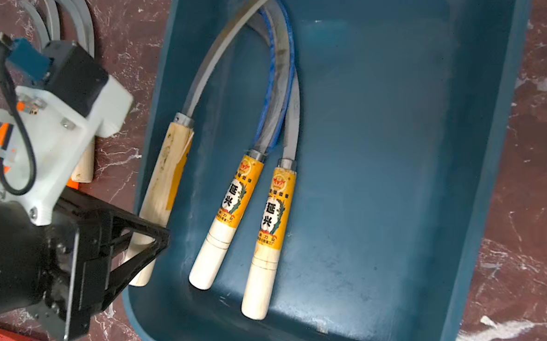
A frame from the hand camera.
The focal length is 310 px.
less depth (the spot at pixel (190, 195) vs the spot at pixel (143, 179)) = the spot at pixel (143, 179)
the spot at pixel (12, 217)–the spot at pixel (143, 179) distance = 5in
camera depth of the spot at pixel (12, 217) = 6in
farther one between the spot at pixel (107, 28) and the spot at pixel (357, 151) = the spot at pixel (107, 28)
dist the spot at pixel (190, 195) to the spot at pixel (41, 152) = 7in
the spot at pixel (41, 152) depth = 6in
